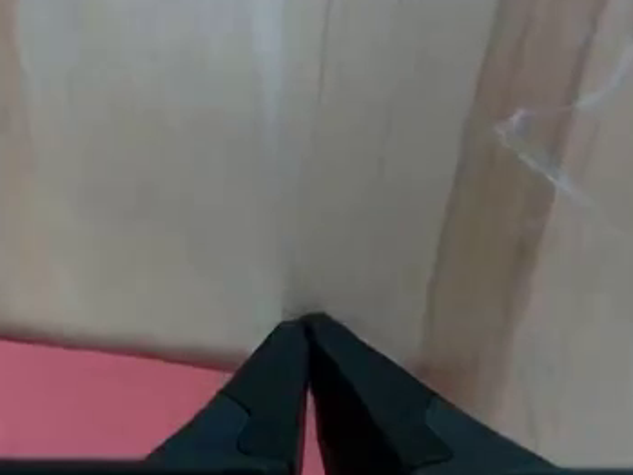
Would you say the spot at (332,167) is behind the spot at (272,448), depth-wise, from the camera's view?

Yep.

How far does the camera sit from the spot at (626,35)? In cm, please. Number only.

8.8

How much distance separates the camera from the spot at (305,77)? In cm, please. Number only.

9.4

